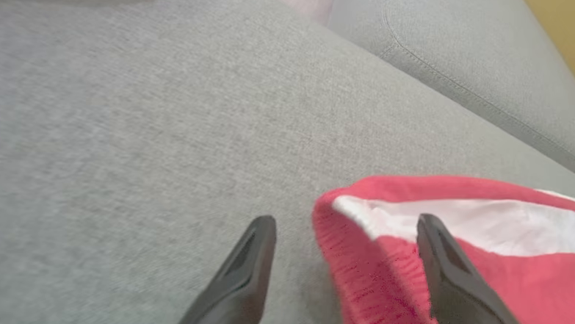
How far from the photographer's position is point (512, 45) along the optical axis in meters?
0.592

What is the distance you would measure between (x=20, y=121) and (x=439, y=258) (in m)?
0.155

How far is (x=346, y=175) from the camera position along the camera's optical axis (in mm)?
190

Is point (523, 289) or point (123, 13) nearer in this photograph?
point (523, 289)

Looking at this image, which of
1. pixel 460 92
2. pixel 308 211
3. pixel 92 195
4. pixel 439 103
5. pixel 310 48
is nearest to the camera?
pixel 92 195

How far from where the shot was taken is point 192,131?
0.564 ft

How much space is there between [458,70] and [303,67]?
33.9 cm

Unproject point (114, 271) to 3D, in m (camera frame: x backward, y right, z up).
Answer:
(-0.123, -0.056, -0.036)

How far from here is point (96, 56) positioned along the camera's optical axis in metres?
0.182

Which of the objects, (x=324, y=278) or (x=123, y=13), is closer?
(x=324, y=278)

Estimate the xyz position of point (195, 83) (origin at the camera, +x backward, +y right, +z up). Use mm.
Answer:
(-194, -45, 39)

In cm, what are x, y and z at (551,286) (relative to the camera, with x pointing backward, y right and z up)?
(-17.6, 15.0, -7.0)

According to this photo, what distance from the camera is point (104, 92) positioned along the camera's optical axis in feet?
0.555

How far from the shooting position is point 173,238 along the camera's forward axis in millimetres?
137

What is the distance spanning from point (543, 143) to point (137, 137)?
22.67 inches

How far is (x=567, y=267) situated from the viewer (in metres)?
0.192

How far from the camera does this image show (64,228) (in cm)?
12.7

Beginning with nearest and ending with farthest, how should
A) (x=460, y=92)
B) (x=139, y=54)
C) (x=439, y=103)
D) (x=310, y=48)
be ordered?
(x=139, y=54) → (x=310, y=48) → (x=439, y=103) → (x=460, y=92)

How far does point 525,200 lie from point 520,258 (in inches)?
1.67

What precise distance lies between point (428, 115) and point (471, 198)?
0.367ft

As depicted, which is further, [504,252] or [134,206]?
[504,252]

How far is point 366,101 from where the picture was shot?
250 mm

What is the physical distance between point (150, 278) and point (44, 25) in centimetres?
13.3
